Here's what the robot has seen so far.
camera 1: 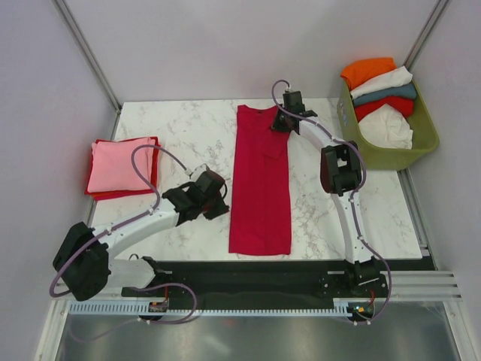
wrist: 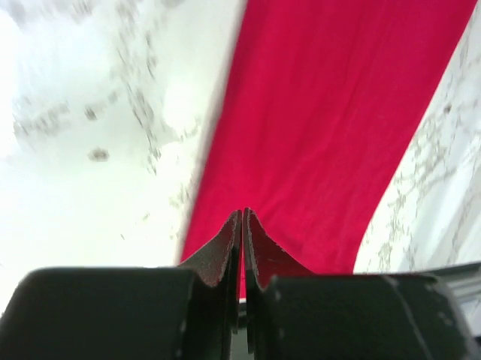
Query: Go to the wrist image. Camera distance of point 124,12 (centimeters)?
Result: 15.6
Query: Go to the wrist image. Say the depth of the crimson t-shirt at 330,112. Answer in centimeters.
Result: 23.8
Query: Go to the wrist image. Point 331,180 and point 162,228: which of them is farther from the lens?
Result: point 331,180
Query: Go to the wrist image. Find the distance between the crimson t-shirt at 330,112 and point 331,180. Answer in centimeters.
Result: 6.7
